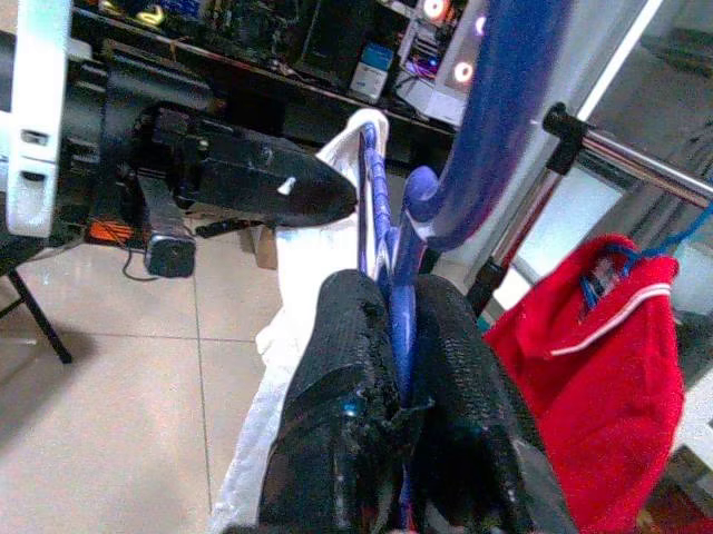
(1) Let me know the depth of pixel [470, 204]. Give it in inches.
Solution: Roughly 2.3 inches.
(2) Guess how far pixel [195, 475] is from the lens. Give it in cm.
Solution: Its depth is about 92.3 centimeters.
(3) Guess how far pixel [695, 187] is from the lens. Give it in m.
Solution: Looks like 0.396 meters.
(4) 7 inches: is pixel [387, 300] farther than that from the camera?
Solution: No.
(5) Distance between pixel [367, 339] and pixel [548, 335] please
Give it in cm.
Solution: It's about 48.4 centimeters.
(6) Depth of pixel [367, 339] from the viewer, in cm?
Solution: About 6.7 centimeters.
